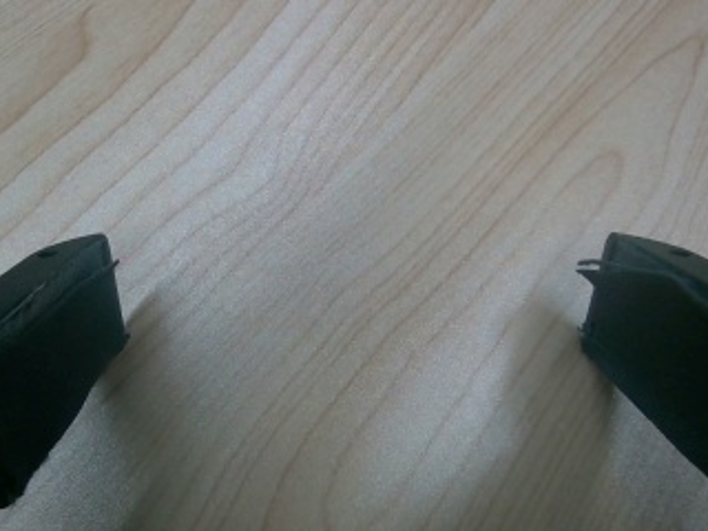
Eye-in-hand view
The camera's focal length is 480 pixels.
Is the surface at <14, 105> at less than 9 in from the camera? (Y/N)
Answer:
Y
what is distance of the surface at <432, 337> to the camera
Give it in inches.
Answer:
3.8 in
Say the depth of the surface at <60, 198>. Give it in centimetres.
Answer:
10.2 cm
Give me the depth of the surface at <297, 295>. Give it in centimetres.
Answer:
9.7 cm
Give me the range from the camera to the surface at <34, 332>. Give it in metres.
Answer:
0.059 m
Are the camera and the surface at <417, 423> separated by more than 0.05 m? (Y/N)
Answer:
Y
